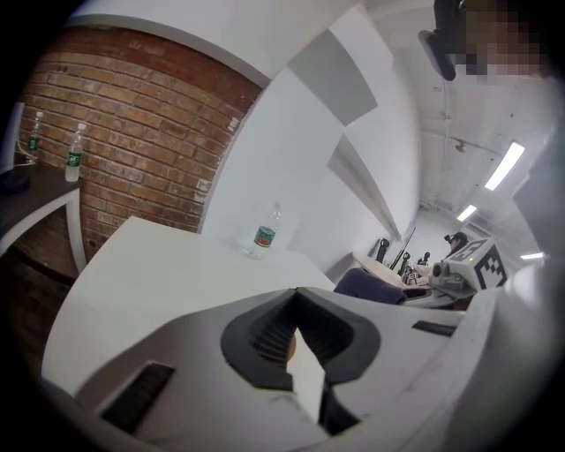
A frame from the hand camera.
* **real distance the point at (300, 216) to the point at (235, 220) (mm):** 313
* **the point at (235, 220) depth (from camera) (mm):** 491
* **the point at (262, 115) vs the point at (229, 241) farther:** point at (229, 241)
